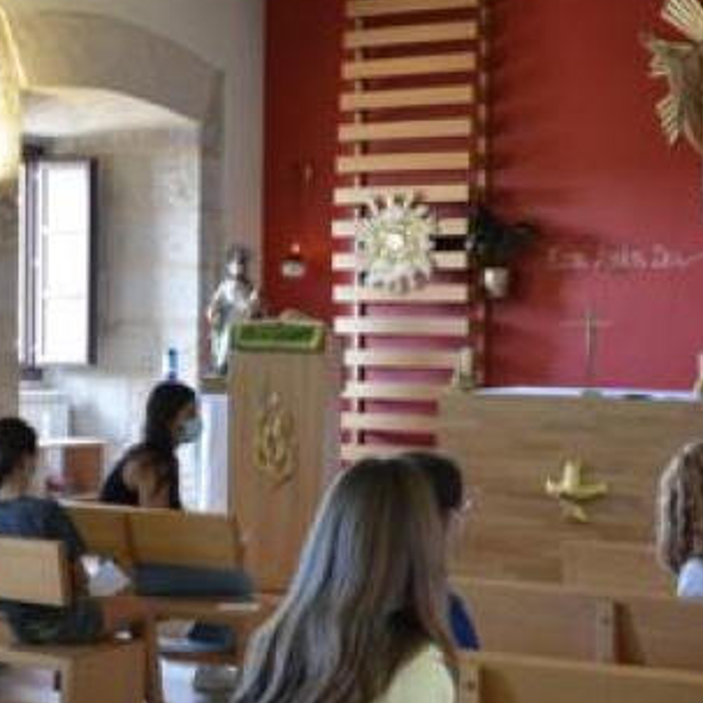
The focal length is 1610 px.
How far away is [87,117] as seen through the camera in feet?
32.4

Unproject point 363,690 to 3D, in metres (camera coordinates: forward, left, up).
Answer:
(2.12, -0.02, -0.45)

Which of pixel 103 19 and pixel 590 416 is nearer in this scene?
pixel 590 416

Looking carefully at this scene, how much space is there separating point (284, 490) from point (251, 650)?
4.91m

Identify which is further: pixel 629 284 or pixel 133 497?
pixel 629 284

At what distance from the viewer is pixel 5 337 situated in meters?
8.40

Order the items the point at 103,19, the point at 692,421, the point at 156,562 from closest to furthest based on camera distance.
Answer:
the point at 156,562, the point at 692,421, the point at 103,19

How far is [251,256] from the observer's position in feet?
32.9

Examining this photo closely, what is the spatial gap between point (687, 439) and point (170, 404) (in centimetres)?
253

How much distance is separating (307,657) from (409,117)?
8231mm

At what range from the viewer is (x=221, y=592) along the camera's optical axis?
545cm

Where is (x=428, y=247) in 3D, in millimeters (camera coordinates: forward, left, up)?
(10011, -472, 645)

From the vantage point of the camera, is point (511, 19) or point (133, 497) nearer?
point (133, 497)

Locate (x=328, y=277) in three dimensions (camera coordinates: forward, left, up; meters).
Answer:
(10.49, 0.15, 0.48)

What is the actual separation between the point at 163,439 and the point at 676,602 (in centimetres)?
285

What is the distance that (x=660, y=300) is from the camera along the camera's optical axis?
946cm

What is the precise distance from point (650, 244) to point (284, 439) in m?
3.22

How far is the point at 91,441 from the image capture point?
10.2 meters

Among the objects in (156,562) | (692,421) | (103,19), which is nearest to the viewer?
(156,562)

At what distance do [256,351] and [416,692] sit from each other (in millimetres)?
5158

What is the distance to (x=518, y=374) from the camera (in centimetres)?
989

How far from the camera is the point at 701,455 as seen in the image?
3.54 metres

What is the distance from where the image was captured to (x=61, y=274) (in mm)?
10547
